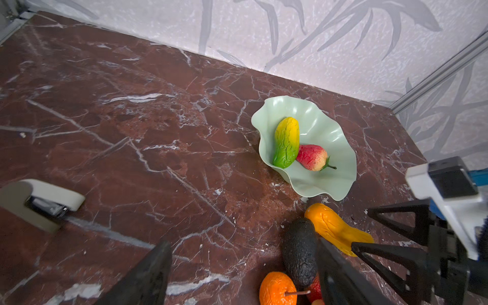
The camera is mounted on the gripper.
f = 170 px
From the hand's current position, the red strawberry at x=312, y=158 is to the right.
In the gripper's forward direction, the gap from the tips to the orange at x=277, y=284 measures 6.2 cm.
The gap from the gripper tips to the yellow-green oblong fruit is around 27.7 cm.
The vertical component of the orange at x=277, y=284's offset from the gripper axis, in the wrist image, is 15.0 cm down.
Centering the tool tip on the orange at x=277, y=284 calls for a sideways translation of 4.5 cm right.
